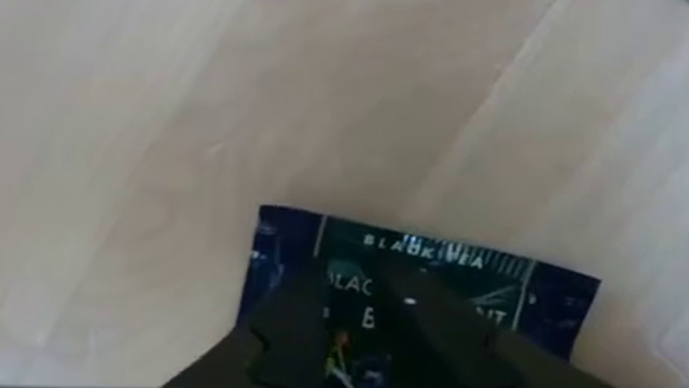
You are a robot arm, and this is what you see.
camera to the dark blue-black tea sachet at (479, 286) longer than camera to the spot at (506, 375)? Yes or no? yes
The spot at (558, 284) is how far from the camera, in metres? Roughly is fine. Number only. 0.11
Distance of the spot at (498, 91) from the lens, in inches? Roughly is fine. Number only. 4
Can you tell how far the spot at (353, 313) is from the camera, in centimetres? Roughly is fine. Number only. 11
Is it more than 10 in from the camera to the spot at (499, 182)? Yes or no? no
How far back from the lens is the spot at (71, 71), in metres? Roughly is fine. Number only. 0.11
